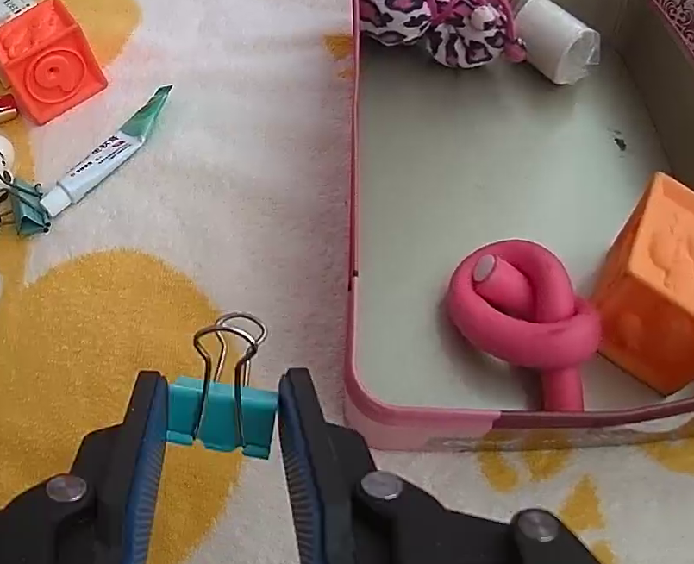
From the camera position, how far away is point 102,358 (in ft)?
0.675

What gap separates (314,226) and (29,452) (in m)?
0.159

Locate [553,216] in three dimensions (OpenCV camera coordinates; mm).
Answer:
(98, -28, 235)

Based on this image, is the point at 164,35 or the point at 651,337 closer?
the point at 651,337

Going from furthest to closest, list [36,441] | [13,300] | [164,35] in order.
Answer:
[164,35] → [13,300] → [36,441]

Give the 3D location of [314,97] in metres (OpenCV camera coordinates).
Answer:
(-0.015, -0.099, 0.273)

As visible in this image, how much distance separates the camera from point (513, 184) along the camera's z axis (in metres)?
0.243

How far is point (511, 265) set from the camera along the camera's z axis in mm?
201

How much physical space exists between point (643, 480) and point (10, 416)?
26.8cm

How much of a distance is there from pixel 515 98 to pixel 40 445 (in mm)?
288

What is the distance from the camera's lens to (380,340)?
0.209 m

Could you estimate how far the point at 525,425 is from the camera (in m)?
0.144

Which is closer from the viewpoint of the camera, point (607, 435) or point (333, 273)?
point (607, 435)

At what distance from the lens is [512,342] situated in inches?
7.20

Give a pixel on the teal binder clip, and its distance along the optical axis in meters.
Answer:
(222, 418), 0.113 meters

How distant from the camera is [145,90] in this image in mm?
281

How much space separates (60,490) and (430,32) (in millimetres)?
267

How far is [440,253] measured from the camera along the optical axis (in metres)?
0.226
